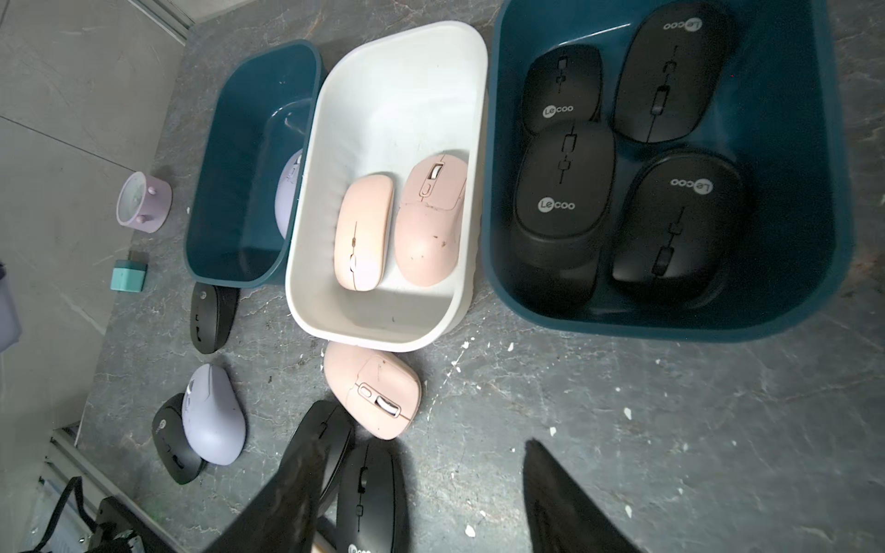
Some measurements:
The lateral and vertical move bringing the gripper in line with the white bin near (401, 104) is 2.8 cm left and 9.3 cm up.
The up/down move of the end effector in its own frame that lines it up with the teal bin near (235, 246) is 5.2 cm down.
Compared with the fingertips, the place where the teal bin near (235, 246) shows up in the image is higher.
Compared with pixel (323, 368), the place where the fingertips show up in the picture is lower.
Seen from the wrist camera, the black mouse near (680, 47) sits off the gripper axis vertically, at 12.3 cm up.
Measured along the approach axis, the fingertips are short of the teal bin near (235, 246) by 29.3 cm.
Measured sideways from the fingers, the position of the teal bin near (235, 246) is 23.8 cm left.
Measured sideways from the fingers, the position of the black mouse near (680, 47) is 16.5 cm right.
